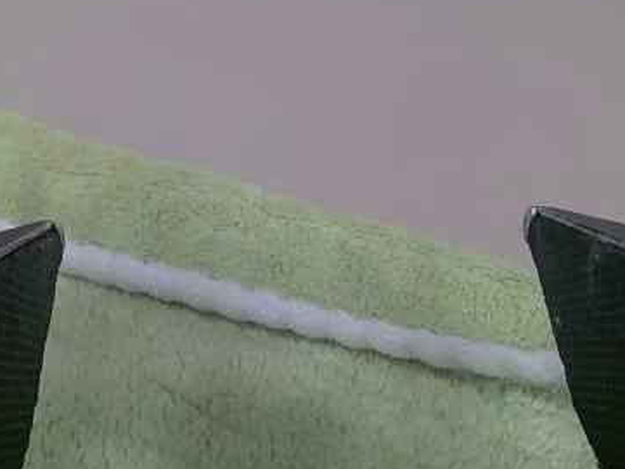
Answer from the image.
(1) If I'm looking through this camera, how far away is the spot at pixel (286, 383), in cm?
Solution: 15.5 cm.
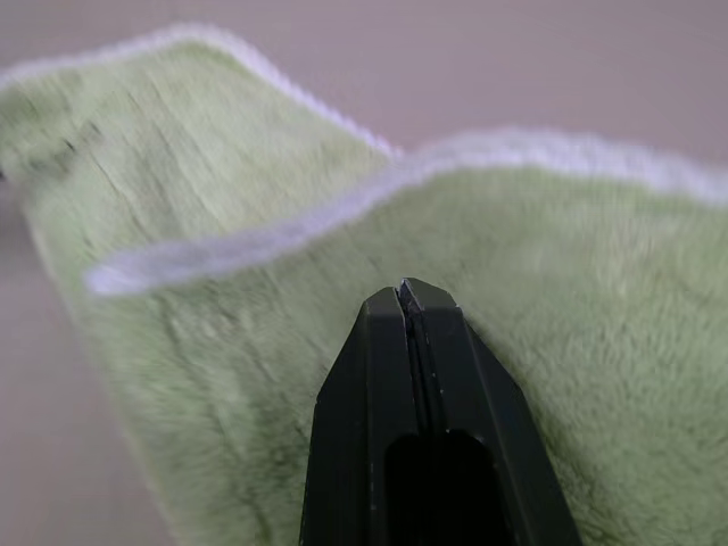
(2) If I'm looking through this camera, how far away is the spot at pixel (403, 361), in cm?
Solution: 6.7 cm.
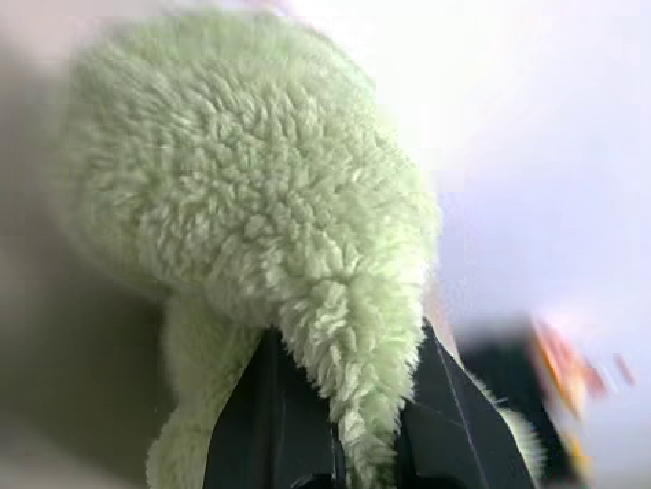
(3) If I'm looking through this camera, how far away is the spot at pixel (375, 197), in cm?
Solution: 7.9 cm.
